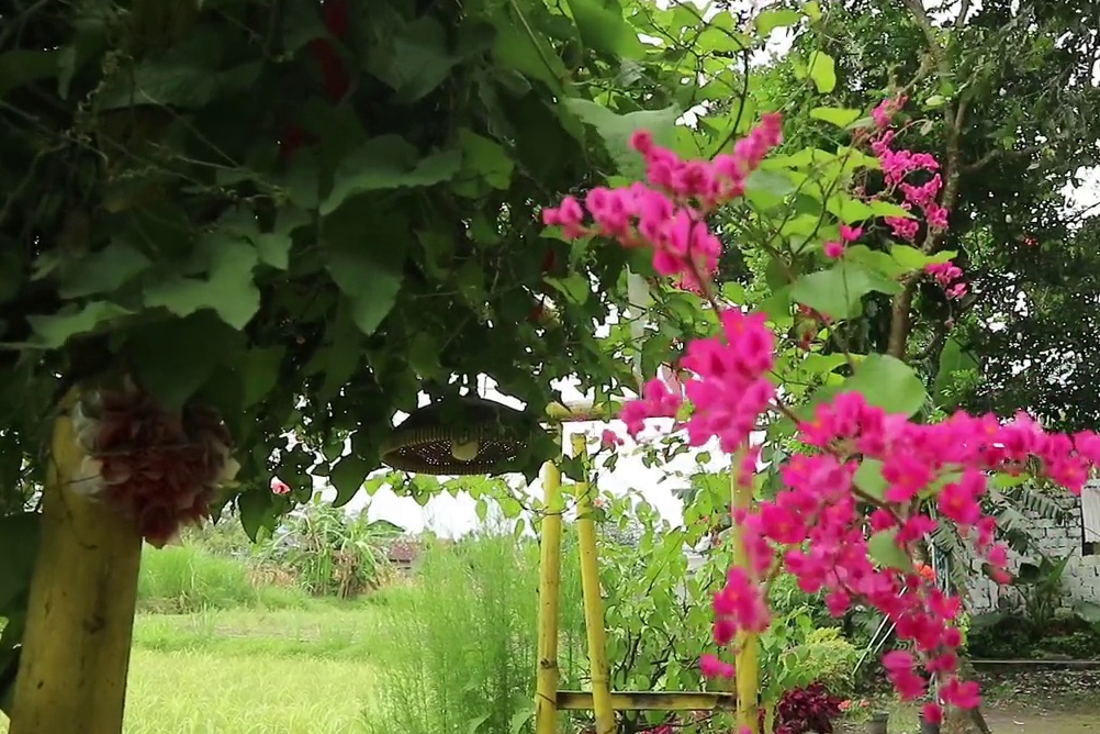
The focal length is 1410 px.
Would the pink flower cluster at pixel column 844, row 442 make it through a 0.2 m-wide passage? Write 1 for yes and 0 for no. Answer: 0
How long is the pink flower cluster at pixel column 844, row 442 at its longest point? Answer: Roughly 0.59 m
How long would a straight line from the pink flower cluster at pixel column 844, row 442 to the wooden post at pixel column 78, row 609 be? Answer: Roughly 0.81 m
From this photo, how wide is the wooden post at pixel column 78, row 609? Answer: Roughly 0.11 m
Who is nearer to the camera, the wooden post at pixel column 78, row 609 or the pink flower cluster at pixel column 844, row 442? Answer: The pink flower cluster
